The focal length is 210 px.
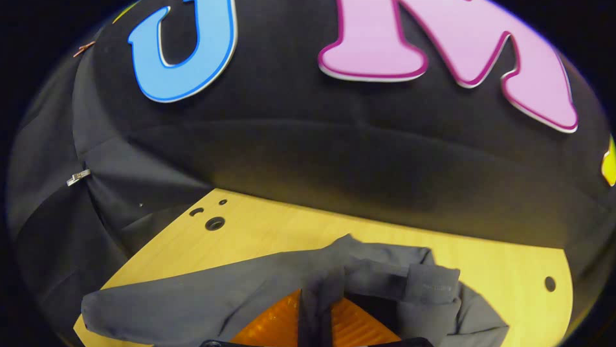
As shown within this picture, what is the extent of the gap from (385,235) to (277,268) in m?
0.230

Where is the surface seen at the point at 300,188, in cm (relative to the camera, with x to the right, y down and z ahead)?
(-1.5, 3.6, 43.2)

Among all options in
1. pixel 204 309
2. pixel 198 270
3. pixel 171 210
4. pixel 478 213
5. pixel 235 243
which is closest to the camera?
pixel 204 309

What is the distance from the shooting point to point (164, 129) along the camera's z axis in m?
0.400

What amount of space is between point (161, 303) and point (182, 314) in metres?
0.066

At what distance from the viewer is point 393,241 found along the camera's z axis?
373 mm

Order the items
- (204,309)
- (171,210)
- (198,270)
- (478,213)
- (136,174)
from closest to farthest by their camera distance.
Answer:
1. (204,309)
2. (478,213)
3. (198,270)
4. (136,174)
5. (171,210)

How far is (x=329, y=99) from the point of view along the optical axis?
0.826 ft

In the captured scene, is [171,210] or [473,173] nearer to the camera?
[473,173]

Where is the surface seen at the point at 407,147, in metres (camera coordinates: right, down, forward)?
(0.137, -0.045, 0.262)

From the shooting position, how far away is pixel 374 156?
295 millimetres

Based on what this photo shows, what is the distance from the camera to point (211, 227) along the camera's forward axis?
0.469 m

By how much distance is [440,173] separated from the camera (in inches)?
10.60

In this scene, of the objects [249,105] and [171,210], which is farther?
[171,210]

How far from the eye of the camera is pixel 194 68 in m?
0.258

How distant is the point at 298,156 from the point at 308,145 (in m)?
0.036

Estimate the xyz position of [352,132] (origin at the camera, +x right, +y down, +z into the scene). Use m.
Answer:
(0.061, -0.066, 0.278)

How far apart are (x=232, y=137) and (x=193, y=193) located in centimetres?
35.7

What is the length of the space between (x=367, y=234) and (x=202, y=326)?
1.233 feet

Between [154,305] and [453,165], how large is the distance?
1.921 ft

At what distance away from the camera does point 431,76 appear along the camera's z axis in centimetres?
18.0

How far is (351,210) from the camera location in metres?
0.429
